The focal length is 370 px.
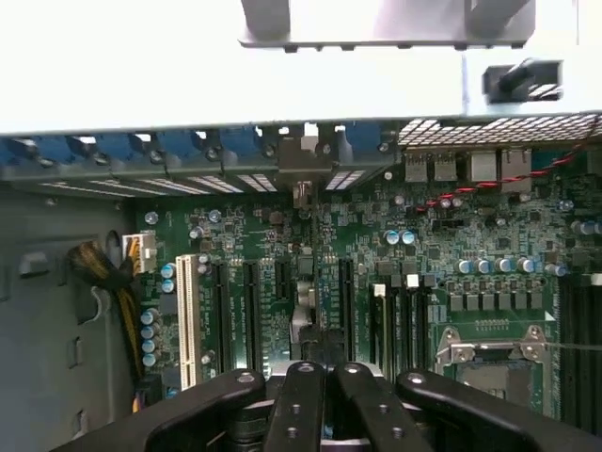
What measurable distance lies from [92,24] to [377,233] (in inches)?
9.52

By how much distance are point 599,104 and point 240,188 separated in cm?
15.6

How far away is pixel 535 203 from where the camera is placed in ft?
0.786

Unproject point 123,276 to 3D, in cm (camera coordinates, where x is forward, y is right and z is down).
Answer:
(18.8, -9.0, 2.3)

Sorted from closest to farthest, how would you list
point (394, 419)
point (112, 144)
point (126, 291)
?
1. point (394, 419)
2. point (112, 144)
3. point (126, 291)

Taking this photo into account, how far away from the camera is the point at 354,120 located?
0.303ft

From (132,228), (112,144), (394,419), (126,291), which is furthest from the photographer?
(132,228)

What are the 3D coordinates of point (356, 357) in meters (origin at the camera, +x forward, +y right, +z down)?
(0.239, 0.037, 0.082)

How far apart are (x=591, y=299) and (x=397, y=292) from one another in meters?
0.129

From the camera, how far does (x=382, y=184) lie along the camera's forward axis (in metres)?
0.239

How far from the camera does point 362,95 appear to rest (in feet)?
0.297

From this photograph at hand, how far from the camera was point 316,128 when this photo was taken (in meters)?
0.131

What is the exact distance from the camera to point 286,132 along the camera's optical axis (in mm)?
131

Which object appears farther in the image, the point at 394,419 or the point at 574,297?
the point at 574,297

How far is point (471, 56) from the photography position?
91 mm

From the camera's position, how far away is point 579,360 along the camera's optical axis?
0.240m

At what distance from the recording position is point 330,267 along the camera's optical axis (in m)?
0.241

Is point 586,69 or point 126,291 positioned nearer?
point 586,69

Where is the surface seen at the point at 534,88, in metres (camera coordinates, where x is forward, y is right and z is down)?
(0.092, 0.059, -0.036)

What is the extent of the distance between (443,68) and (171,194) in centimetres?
17.4

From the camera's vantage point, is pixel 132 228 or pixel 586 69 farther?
pixel 132 228

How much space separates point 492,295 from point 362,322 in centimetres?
8.4

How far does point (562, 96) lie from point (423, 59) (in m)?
0.036
